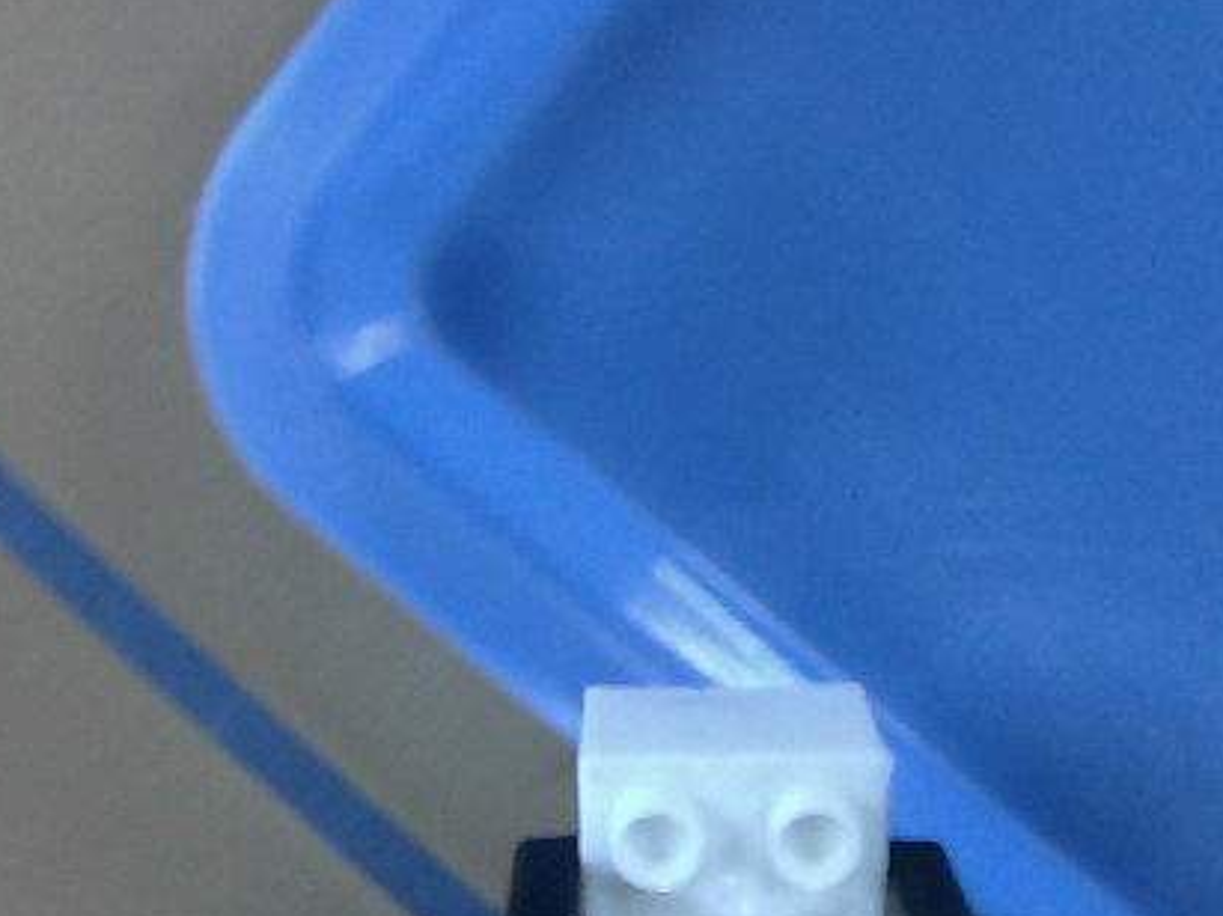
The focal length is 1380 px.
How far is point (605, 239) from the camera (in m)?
0.212
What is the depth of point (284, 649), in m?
0.224
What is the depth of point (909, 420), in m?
0.212
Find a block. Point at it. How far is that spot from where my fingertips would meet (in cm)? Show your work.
Where the fingertips would meet: pixel (742, 910), depth ≈ 16.0 cm
Block: pixel (730, 798), depth ≈ 14.0 cm
Forward = object depth - fingertip depth = 14.0 - 16.0 = -2.0 cm
Right of the fingertips ≈ -0.3 cm
Down from the fingertips ≈ -1.9 cm
Straight-line distance = √(forward² + right² + down²) = √((-2.0)² + (-0.3)² + (-1.9)²) = 2.8 cm
